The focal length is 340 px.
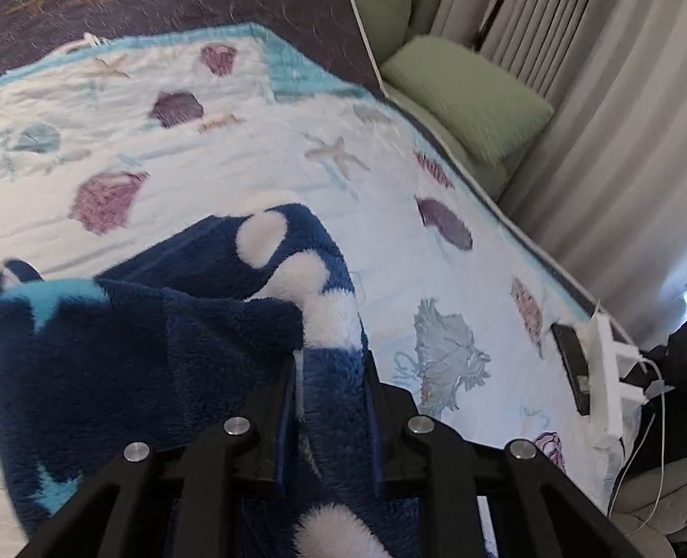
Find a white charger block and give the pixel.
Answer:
(609, 357)

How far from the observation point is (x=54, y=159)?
398 millimetres

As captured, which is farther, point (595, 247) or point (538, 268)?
point (595, 247)

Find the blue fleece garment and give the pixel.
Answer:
(160, 357)

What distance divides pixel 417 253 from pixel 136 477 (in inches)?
14.84

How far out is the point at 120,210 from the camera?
29.0 cm

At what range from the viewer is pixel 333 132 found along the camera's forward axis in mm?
530

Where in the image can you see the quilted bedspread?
[237, 137]

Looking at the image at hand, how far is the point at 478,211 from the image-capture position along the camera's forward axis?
1.994 feet

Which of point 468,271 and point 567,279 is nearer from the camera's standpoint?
point 468,271

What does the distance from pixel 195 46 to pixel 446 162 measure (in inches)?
25.22

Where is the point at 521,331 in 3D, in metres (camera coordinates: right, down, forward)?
(0.236, 0.069, 0.401)

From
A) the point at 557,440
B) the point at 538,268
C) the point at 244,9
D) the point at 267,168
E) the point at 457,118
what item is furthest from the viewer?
the point at 457,118

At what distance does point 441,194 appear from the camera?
57.2 cm

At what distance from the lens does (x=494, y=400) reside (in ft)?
0.939

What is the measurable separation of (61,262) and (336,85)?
742mm

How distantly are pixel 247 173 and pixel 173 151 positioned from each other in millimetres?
109

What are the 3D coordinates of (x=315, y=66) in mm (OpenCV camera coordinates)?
(-68, -543, 739)

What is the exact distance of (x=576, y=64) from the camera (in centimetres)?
69.8

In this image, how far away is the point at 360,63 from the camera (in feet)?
2.740
